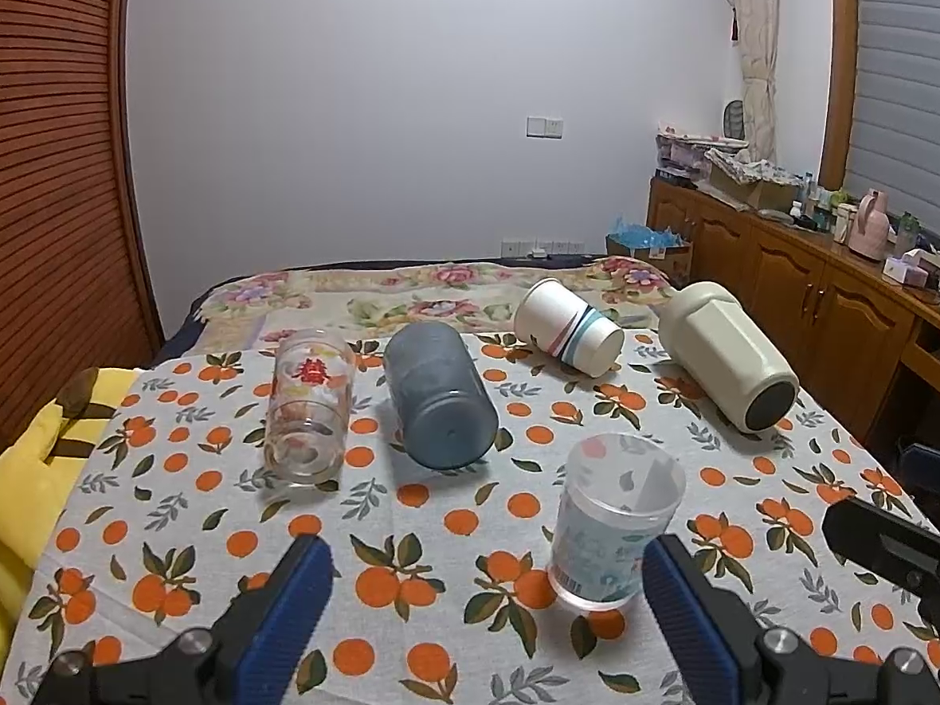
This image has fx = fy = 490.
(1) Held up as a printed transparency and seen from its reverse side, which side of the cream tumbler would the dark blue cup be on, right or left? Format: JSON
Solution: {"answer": "right"}
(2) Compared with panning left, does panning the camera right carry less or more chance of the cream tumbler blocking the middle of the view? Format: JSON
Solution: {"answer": "more"}
